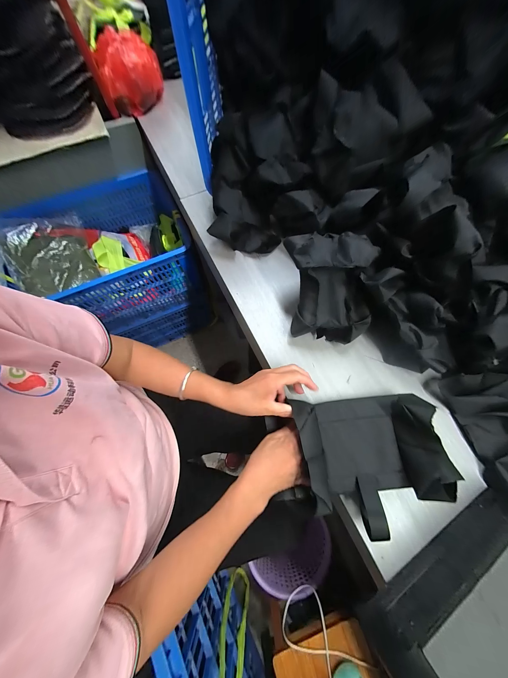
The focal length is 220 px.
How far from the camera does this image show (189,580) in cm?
27.4

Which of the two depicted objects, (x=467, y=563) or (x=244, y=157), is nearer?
(x=467, y=563)

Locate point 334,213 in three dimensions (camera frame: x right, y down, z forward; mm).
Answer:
(156, -244, 423)

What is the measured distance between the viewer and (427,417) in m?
0.311

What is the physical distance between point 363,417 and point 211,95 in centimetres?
73.1

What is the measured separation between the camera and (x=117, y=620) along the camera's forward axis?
236 mm

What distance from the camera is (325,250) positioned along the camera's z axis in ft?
1.250

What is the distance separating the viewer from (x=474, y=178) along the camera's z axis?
37.2 cm

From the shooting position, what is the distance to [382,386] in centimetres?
42.2

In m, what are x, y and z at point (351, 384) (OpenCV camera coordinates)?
(0.190, 0.089, 0.423)

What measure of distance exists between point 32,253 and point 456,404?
1201 millimetres

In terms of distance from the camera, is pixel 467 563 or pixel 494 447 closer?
pixel 467 563

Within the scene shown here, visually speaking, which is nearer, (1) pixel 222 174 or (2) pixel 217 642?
(1) pixel 222 174

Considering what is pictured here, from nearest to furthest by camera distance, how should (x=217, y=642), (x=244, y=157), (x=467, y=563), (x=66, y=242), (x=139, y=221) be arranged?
(x=467, y=563) → (x=244, y=157) → (x=217, y=642) → (x=66, y=242) → (x=139, y=221)

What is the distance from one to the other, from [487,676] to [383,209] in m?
0.678

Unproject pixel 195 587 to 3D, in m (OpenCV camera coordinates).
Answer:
(-0.073, 0.313, 0.273)

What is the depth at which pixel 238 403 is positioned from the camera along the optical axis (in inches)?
13.82

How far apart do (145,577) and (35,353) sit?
0.323m

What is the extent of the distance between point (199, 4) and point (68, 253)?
29.09 inches

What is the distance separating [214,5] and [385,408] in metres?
0.816

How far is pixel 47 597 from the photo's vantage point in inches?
6.59

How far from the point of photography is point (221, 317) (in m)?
1.088

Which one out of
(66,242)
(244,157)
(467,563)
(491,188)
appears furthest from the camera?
(66,242)
